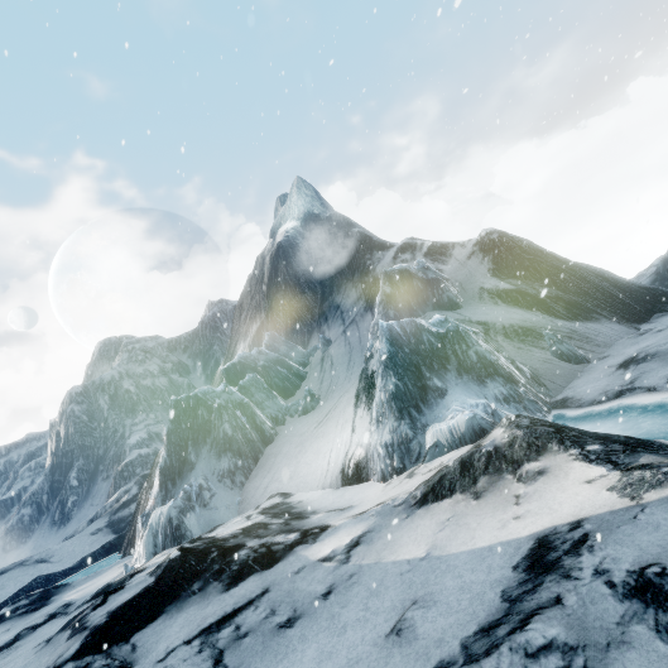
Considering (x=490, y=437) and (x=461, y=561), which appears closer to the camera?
(x=461, y=561)

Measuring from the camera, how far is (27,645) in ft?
38.7

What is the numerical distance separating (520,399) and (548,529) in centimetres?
977

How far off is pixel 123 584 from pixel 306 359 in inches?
920

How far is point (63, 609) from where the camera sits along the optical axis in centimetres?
1716

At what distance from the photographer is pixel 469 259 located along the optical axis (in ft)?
101

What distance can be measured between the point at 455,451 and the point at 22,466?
87.9 m

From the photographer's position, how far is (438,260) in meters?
33.5

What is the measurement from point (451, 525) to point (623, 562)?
381cm

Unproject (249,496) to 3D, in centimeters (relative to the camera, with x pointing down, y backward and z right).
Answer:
(762, -1948, -397)

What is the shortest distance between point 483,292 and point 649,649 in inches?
950

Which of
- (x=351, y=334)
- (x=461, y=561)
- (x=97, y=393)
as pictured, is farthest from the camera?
(x=97, y=393)

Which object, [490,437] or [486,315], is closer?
[490,437]

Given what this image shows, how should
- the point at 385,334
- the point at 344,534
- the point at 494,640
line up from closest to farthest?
the point at 494,640, the point at 344,534, the point at 385,334

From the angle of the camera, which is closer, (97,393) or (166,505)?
(166,505)

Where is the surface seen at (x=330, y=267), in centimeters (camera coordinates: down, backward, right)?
(-732, -4359, -40)

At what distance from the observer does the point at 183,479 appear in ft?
73.7

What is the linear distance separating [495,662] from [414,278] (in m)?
24.3

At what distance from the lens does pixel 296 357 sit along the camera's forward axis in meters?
35.2

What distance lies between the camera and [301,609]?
7.46 metres

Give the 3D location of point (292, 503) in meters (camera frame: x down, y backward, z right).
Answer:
(6.60, -16.23, -1.63)

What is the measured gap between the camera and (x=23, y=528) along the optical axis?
55.1 m

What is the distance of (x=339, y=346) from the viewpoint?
108ft
